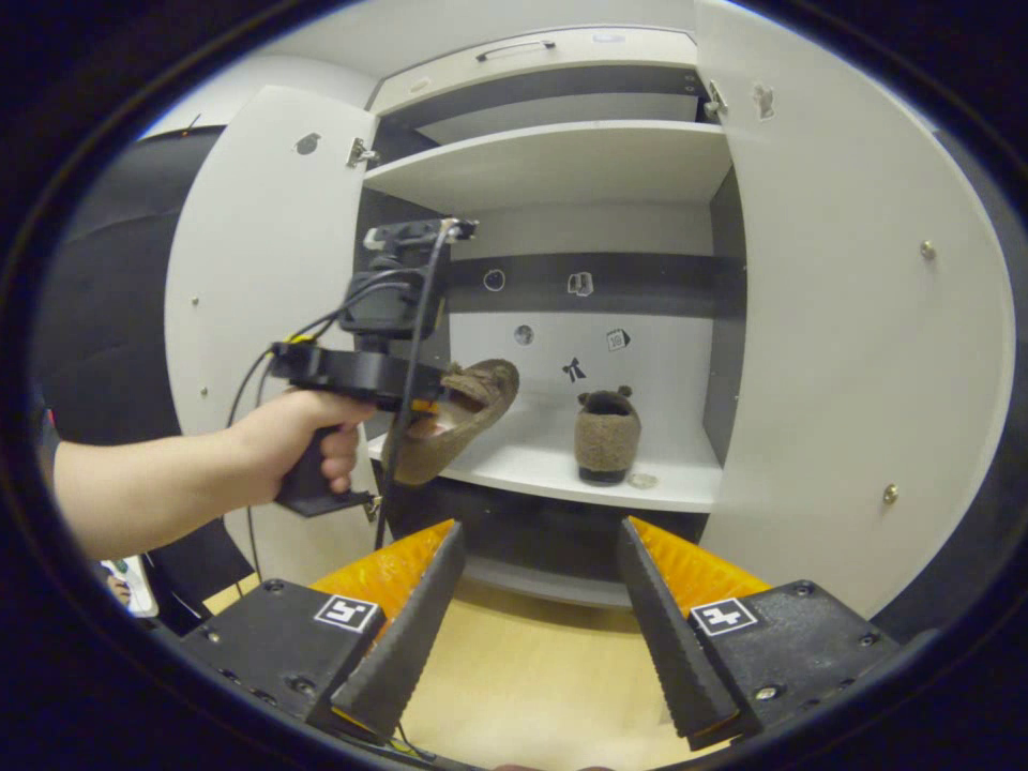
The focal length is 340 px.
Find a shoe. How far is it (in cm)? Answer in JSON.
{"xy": [608, 419], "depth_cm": 33.7}
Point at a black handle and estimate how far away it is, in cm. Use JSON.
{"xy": [304, 494], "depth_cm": 16.2}
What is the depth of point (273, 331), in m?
0.287
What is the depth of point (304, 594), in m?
0.060
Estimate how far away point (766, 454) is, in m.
0.224
